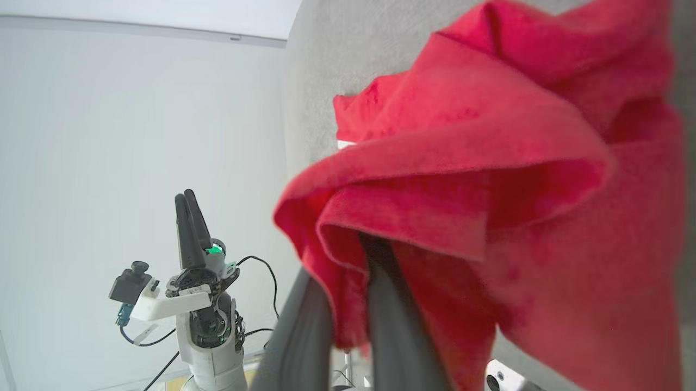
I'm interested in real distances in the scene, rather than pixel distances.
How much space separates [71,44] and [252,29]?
0.49m

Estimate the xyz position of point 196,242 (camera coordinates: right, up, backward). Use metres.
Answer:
(-0.176, -0.058, -0.307)

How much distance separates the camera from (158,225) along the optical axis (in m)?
0.76

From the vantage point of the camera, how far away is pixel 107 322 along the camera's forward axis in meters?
0.71

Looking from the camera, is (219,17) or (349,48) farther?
(219,17)

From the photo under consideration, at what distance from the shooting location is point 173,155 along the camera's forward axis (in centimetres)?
77.6

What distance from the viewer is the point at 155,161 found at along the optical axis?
755mm

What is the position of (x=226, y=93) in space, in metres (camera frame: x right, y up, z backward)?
(-0.382, 0.317, -0.838)

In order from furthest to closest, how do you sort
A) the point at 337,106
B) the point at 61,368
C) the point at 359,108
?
the point at 61,368, the point at 337,106, the point at 359,108

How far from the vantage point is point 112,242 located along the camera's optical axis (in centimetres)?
72.0

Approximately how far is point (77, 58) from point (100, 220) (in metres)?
0.44

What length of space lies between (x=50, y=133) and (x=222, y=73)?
48.1cm

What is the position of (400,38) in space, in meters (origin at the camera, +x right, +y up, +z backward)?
(0.045, 0.130, -0.222)

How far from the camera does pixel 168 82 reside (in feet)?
2.60

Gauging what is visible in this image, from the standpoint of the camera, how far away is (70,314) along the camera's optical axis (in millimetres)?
677

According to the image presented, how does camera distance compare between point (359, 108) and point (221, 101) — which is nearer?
point (359, 108)

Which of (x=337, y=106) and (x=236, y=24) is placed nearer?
(x=337, y=106)

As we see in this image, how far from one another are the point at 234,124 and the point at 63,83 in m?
0.44

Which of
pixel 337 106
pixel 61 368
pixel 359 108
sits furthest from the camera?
pixel 61 368

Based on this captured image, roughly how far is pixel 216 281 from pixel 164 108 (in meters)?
0.70

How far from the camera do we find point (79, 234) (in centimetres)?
69.0

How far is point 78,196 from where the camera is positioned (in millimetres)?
688

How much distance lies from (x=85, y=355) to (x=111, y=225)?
1.200 feet
